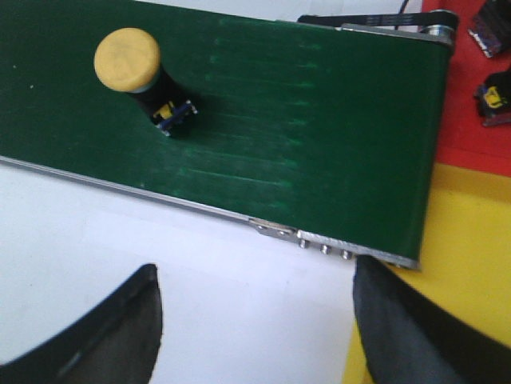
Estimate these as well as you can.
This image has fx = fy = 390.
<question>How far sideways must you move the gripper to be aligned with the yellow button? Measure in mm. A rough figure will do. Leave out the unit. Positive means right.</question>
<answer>-74</answer>
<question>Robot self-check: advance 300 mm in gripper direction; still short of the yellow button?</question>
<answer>No</answer>
